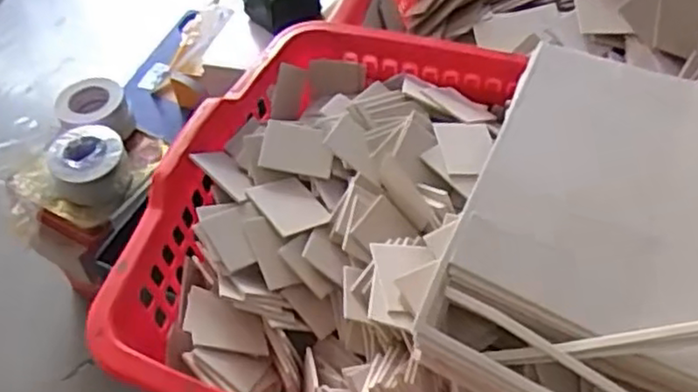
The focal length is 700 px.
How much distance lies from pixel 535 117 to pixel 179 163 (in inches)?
10.06

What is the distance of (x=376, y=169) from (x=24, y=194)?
96.7 cm

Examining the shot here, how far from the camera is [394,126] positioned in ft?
1.741

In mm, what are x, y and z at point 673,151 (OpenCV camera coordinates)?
(208, -28, 447)

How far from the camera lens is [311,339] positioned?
0.474 metres

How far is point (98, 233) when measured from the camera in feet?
4.033

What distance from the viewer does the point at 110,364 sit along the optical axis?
1.356 ft

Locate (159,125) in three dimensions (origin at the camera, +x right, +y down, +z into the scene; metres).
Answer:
(-0.446, -0.166, 1.642)

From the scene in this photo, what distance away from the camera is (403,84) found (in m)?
0.573

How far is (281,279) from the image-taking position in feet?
1.565

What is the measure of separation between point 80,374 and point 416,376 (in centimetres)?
124.6

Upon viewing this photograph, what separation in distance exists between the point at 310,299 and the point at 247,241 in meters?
0.059

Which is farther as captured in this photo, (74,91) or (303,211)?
(74,91)

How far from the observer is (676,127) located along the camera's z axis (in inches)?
18.20

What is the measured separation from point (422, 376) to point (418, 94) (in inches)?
9.68

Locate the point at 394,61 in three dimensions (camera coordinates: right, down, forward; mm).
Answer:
(39, -118, 611)

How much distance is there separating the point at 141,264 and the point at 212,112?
0.128 metres

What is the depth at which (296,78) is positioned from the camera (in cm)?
60.8

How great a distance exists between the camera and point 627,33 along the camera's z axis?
69.1 cm

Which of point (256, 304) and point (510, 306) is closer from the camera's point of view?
point (510, 306)

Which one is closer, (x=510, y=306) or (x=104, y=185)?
(x=510, y=306)

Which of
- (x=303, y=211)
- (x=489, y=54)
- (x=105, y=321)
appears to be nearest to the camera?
(x=105, y=321)

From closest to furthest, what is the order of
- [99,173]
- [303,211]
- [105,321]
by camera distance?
1. [105,321]
2. [303,211]
3. [99,173]
